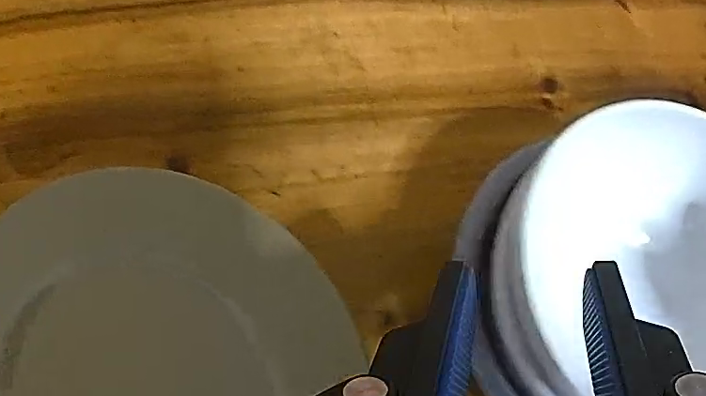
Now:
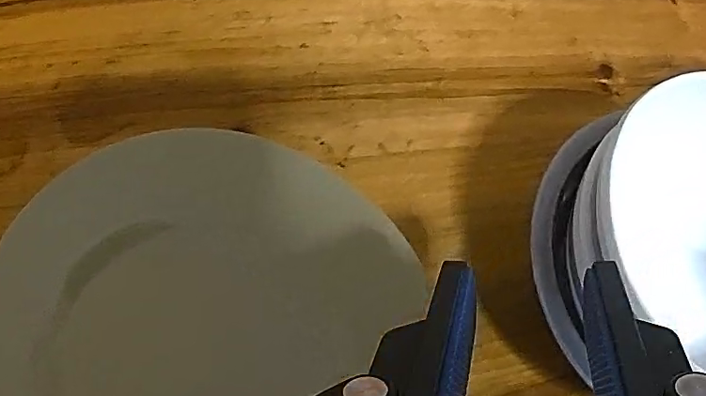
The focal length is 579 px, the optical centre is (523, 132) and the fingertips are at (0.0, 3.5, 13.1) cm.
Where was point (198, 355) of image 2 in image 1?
[144, 385]
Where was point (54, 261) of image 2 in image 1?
[6, 297]
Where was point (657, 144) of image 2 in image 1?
[582, 172]
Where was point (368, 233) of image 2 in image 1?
[292, 269]
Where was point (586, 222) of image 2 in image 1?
[504, 257]
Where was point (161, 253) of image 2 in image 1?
[102, 289]
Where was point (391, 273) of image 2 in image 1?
[320, 307]
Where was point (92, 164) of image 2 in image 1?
[34, 203]
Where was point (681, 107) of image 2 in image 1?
[605, 137]
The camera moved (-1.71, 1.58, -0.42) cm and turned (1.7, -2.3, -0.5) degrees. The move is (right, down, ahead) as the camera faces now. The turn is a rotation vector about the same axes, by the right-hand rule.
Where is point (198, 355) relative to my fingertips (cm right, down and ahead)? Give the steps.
Same point in image 1: (144, 385)
Lens distortion: too large to triangulate
Estimated depth ≈ 14.1 cm
Right of the camera ≈ -9.5 cm
Down from the camera ≈ 6.5 cm
Offset = (right, down, depth) - fingertips = (-9.5, 6.5, 14.1) - (0.0, 3.5, 13.1) = (-9.5, 3.0, 1.0) cm
Between the fingers? no
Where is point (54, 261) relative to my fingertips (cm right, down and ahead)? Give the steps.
Same point in image 1: (6, 297)
Lens distortion: too large to triangulate
Estimated depth ≈ 12.9 cm
Right of the camera ≈ -14.2 cm
Down from the camera ≈ 3.9 cm
Offset = (right, down, depth) - fingertips = (-14.2, 3.9, 12.9) - (0.0, 3.5, 13.1) = (-14.2, 0.4, -0.2) cm
Between the fingers? no
